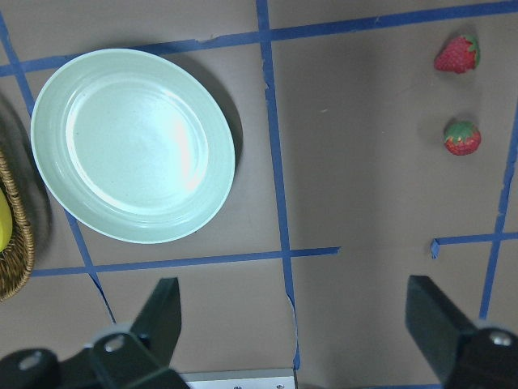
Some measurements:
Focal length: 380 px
For alignment with the plate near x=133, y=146, would you move the gripper left or right?
a) right b) left
Answer: b)
The plate — how far ahead of the fingertips along the approach axis?
a) 10.5 centimetres b) 50.5 centimetres c) 23.0 centimetres
Answer: c)
